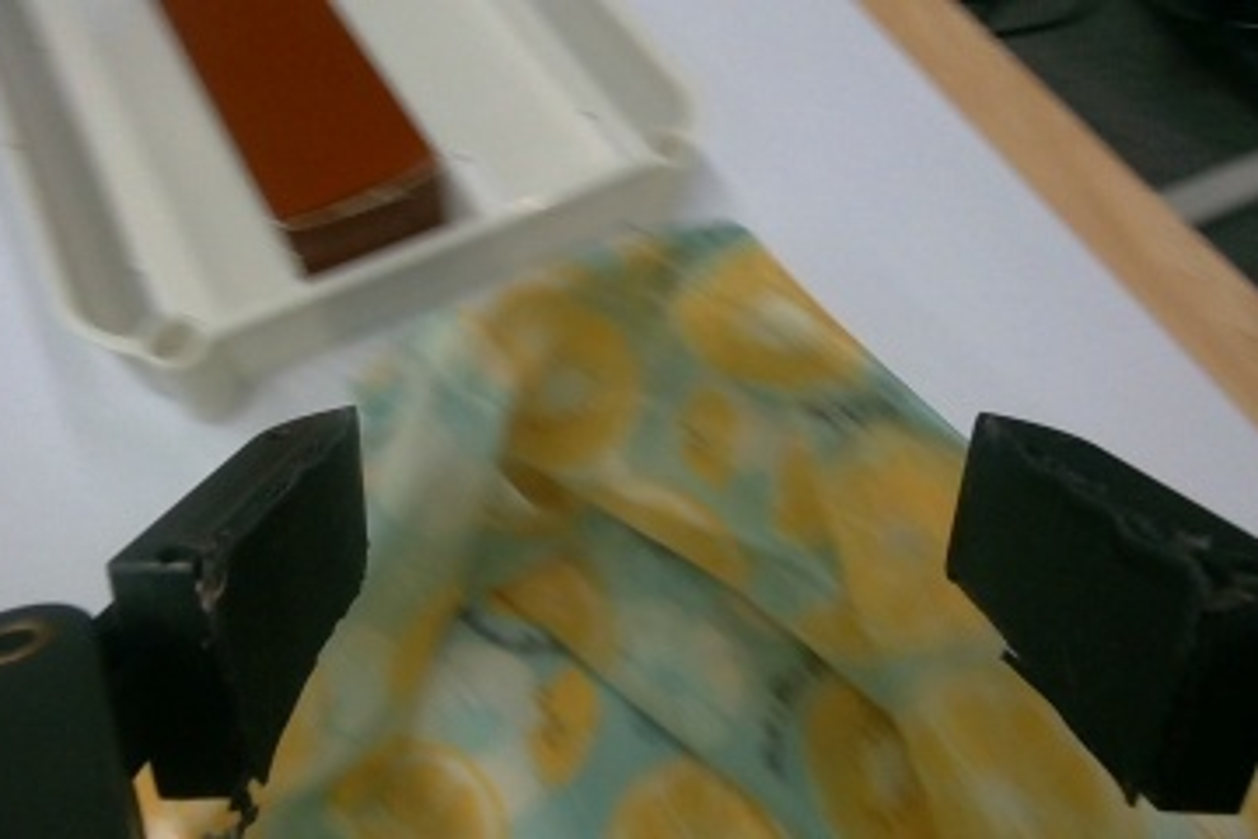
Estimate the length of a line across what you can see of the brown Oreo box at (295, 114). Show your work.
True span ~ 4.4 cm
Edge pixels: (239, 145), (374, 72)
Span in the image = sqrt((374 - 239)**2 + (145 - 72)**2) = 153 px
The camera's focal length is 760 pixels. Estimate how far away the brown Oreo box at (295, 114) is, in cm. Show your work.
Distance = focal length * true span / span in the image = 760 * 4.4 / 153 = 21.9 cm
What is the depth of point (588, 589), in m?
0.22
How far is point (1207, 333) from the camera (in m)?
0.32
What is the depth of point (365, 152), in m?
0.21
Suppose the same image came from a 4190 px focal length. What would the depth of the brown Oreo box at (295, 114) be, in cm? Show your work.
Distance = focal length * true span / span in the image = 4190 * 4.4 / 153 = 120.5 cm
